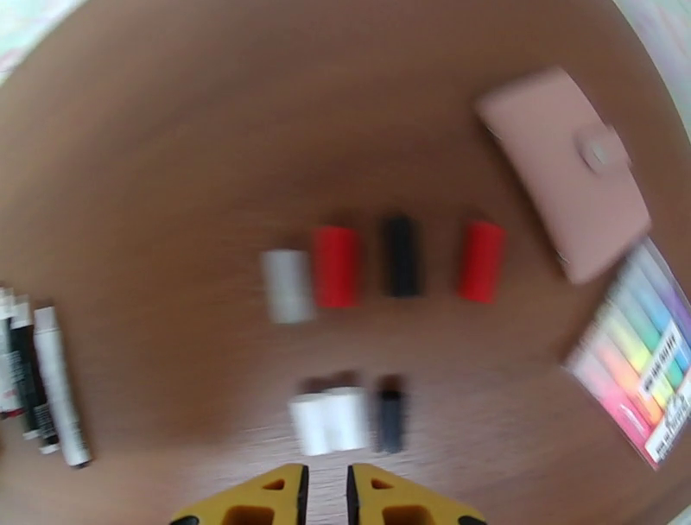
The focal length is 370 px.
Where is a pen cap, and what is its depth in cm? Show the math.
Location: (337, 265)
Edge pixels: (335, 227), (335, 306)
Size in pixels = 306 - 227 = 79 px
Real size ≈ 3.8 cm
Distance = focal length × real size / size in pixels = 370 × 3.8 / 79 = 17.8 cm
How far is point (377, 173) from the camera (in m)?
0.184
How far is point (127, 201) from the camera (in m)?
0.206
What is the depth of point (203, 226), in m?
0.199
